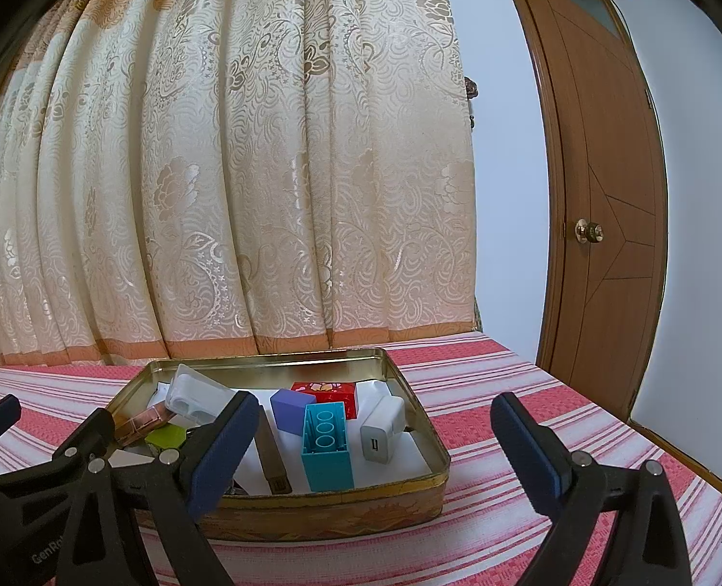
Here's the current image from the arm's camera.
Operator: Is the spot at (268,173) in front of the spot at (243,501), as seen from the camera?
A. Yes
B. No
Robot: B. No
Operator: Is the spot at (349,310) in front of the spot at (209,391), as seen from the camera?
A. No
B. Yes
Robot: A. No
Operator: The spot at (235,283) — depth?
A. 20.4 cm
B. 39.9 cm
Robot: B. 39.9 cm
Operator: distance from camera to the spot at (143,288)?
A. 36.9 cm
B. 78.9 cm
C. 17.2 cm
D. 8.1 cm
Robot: A. 36.9 cm
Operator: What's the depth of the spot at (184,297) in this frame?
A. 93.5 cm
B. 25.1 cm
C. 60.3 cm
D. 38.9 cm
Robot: D. 38.9 cm
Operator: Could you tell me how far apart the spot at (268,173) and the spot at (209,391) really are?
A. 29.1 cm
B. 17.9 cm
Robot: A. 29.1 cm
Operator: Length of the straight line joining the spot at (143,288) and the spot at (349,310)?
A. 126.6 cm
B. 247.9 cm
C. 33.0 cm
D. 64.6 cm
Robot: C. 33.0 cm
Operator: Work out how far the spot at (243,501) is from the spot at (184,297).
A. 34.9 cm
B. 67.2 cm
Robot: A. 34.9 cm
